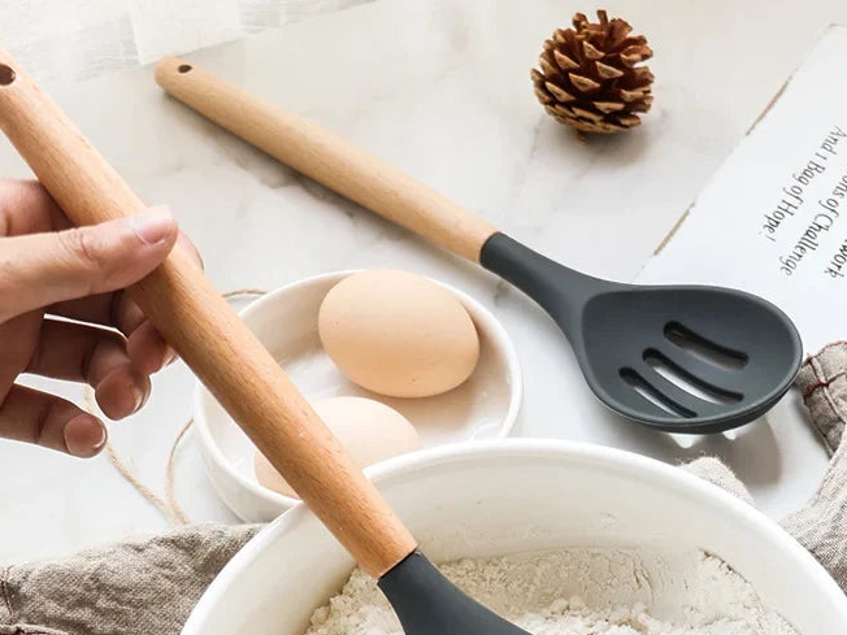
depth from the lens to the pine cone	29.7 in
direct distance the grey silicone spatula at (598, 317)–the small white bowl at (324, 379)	4.0 in
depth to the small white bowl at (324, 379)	27.9 in
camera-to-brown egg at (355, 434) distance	25.3 in
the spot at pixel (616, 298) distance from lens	27.5 in
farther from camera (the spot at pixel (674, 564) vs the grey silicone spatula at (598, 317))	the grey silicone spatula at (598, 317)
